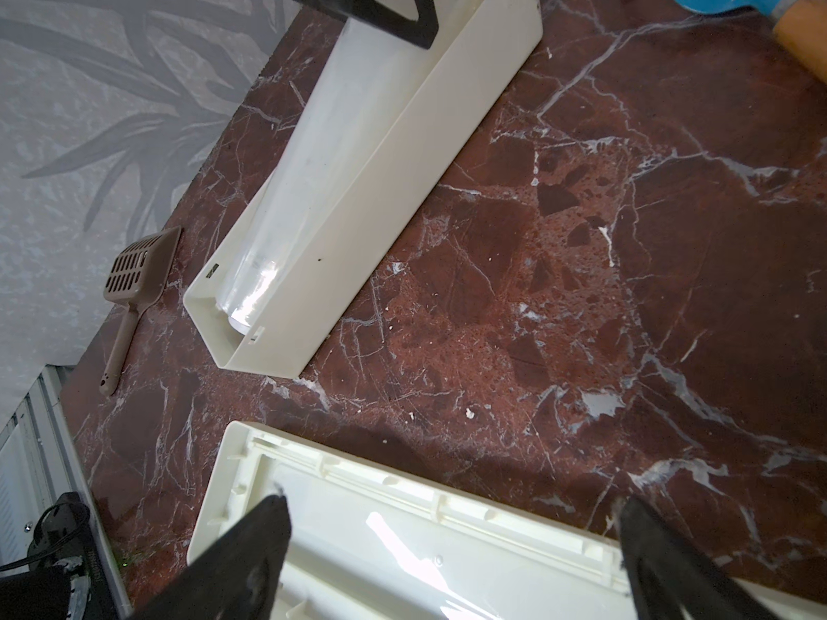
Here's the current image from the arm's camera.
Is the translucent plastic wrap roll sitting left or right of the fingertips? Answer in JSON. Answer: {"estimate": "left"}
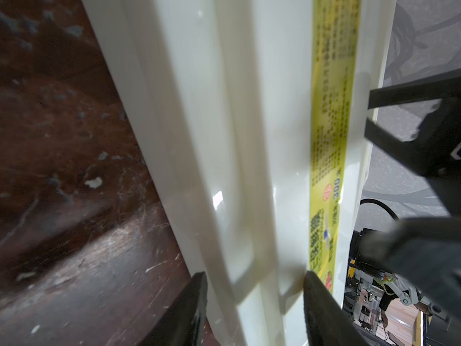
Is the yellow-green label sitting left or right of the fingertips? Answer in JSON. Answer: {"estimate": "right"}
